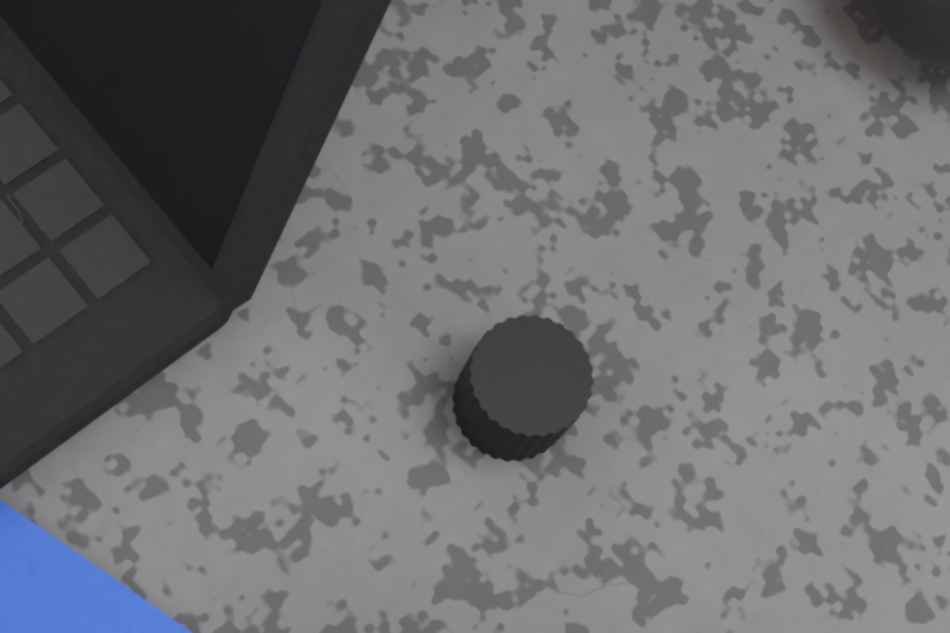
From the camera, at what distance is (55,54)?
37.7 cm

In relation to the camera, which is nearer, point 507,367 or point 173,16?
point 173,16

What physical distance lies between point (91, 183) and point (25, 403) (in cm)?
5.9

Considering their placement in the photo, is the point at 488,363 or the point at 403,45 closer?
the point at 488,363

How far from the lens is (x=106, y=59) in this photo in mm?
359

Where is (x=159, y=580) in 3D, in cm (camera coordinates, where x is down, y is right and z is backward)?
(6.4, -7.7, -37.4)

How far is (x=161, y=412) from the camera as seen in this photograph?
387mm

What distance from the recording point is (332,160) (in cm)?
41.6

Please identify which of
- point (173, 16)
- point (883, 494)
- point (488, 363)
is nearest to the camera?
point (173, 16)

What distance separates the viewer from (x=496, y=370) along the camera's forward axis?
375mm

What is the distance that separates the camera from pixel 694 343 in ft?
1.368

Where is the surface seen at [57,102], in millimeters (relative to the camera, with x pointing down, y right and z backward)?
(-55, -107, -392)

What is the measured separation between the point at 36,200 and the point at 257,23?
0.107m

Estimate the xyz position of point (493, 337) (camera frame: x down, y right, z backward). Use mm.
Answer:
(5, 4, -377)

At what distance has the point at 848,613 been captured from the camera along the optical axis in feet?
1.314

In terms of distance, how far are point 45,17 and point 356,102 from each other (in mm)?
89

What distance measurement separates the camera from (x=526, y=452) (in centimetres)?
38.8

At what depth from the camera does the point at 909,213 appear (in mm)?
441

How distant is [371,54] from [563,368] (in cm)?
11.1

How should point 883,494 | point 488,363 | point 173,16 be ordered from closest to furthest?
1. point 173,16
2. point 488,363
3. point 883,494

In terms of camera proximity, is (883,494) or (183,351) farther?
(883,494)

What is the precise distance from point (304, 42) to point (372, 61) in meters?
0.132

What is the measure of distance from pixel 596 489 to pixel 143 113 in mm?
149
